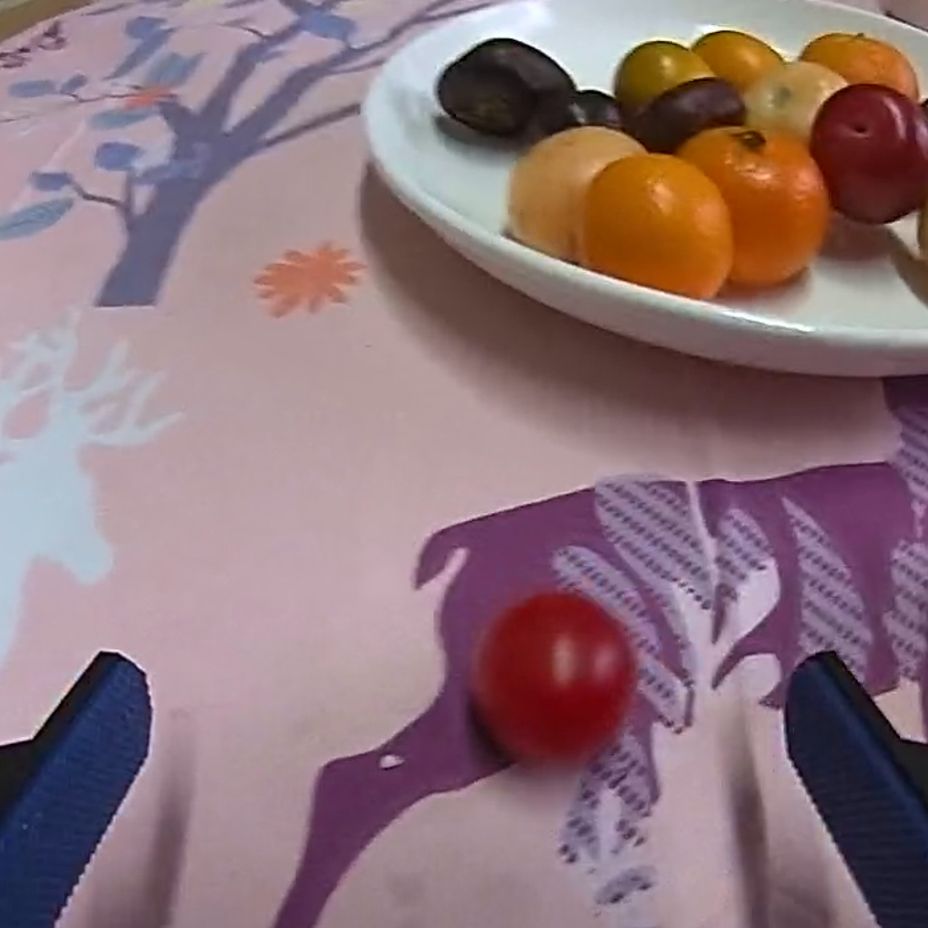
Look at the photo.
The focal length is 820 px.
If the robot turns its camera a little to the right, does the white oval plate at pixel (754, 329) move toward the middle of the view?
Yes

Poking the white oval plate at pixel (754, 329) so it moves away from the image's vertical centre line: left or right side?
Left

